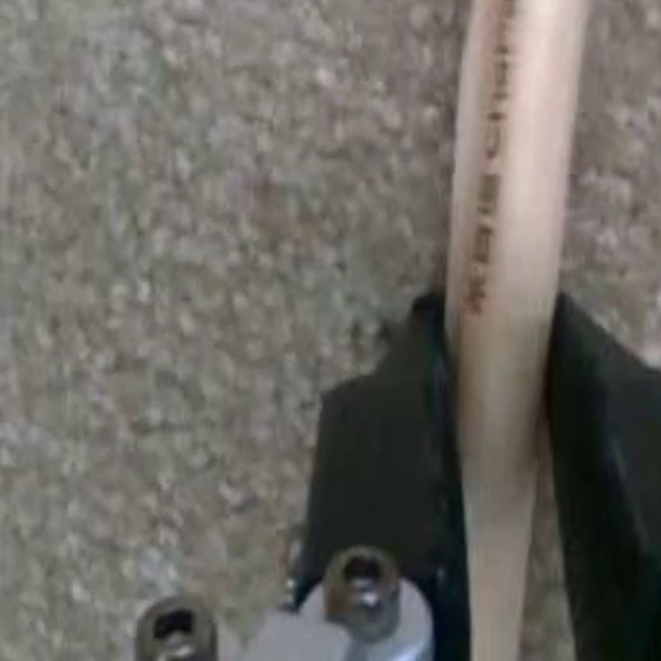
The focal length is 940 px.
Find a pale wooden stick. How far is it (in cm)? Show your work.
Location: (513, 124)
Edges: (444, 322), (550, 334)
Size in pixels = sqrt((550 - 444)**2 + (334 - 322)**2) = 107 px
Actual size ~ 1.3 cm
Depth = focal length * actual size / size in pixels = 940 * 1.3 / 107 = 11.4 cm
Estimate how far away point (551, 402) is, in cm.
12.0
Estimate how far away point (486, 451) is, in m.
0.118
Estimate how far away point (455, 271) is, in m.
0.120
